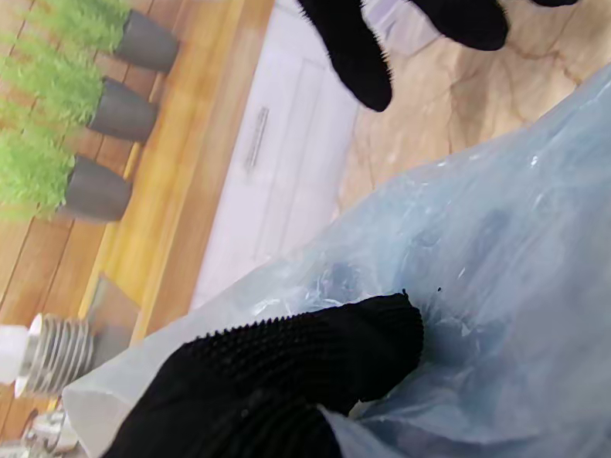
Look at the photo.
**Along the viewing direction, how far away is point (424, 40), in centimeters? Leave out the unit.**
39.2

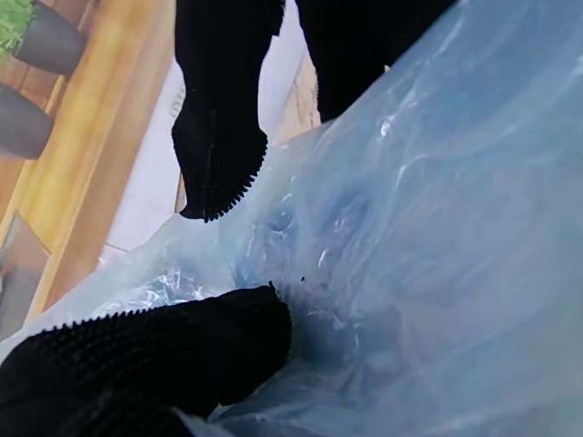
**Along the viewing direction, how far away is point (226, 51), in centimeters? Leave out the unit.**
11.4

